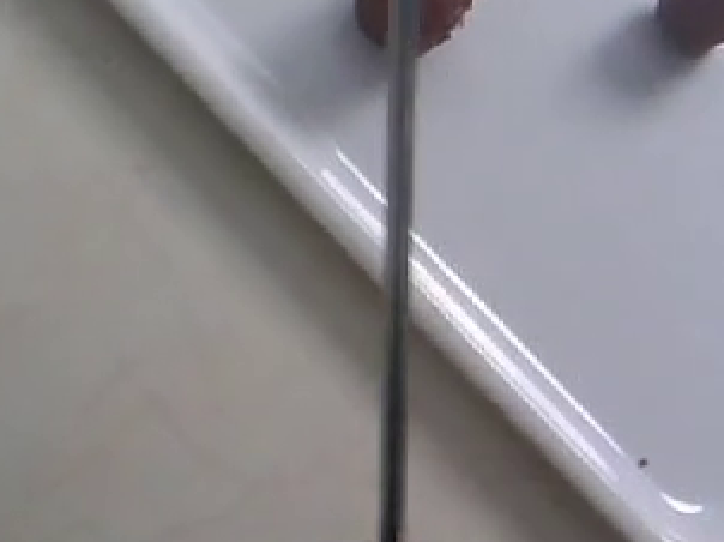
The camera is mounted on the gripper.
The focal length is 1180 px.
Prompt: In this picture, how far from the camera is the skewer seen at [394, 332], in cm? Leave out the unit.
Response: 26.6

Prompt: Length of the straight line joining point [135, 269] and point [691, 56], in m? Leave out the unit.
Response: 0.158

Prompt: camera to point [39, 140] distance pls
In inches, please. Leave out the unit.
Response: 10.2

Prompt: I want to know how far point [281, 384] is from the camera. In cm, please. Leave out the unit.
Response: 26.1

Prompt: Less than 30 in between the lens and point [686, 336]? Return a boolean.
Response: True

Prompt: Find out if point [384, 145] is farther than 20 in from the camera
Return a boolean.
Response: False

